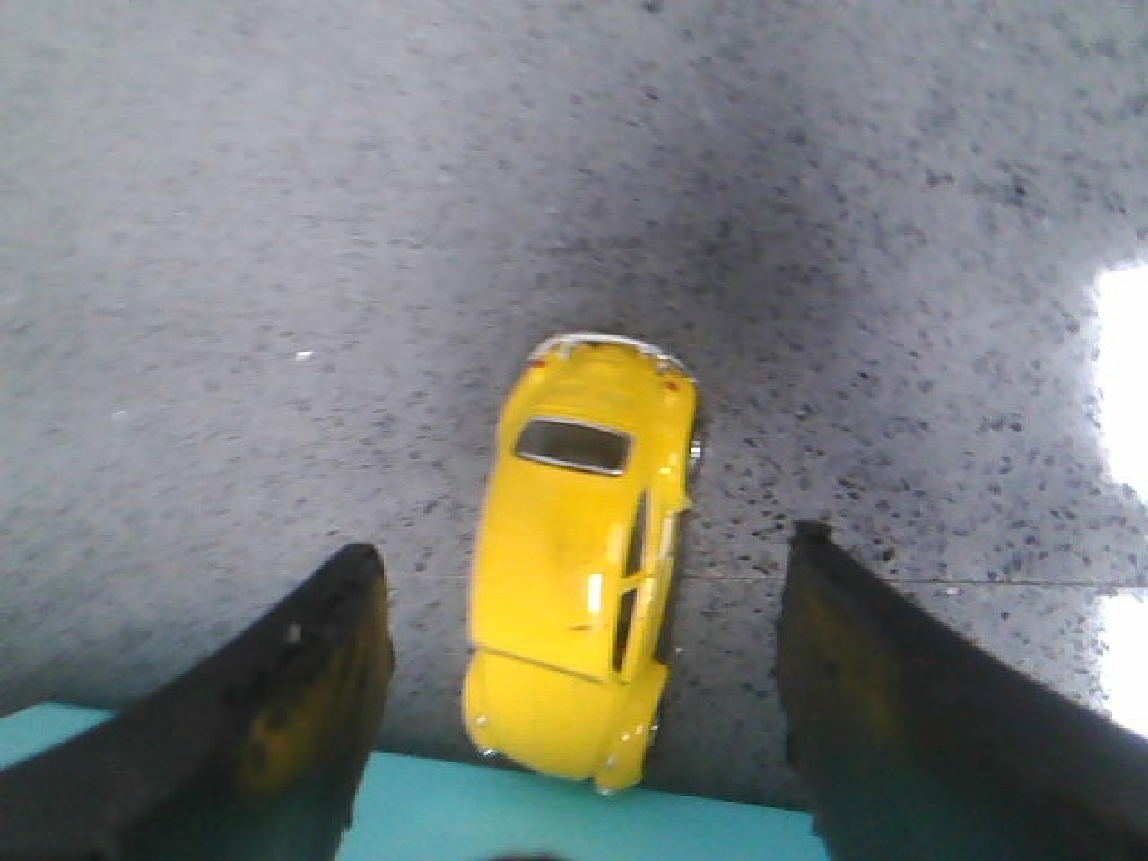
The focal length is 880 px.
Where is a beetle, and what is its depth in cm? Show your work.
Pixel: (578, 558)
Opposite edges: (549, 773), (610, 336)
Apparent span = sqrt((610 - 549)^2 + (773 - 336)^2) = 441 px
True span: about 9.9 cm
Depth = focal length * true span / apparent span = 880 * 9.9 / 441 = 19.8 cm
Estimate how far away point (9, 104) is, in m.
0.281
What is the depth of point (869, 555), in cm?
20.1
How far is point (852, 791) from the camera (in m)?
0.083
